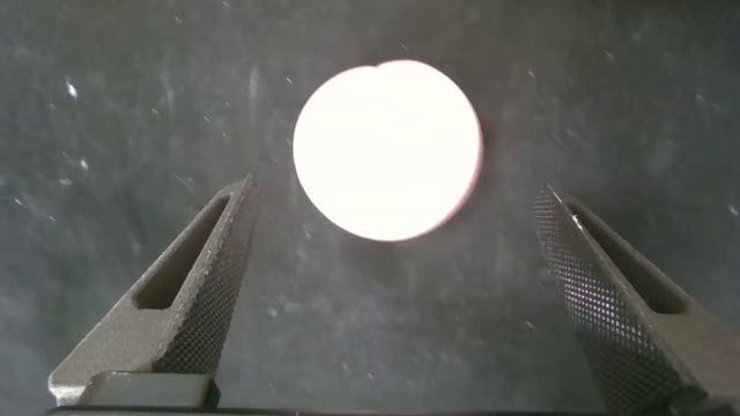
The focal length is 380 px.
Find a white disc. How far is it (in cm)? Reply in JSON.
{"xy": [389, 148], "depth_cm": 13.2}
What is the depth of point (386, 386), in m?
0.220
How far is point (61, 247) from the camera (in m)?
0.218
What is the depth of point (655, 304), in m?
0.086
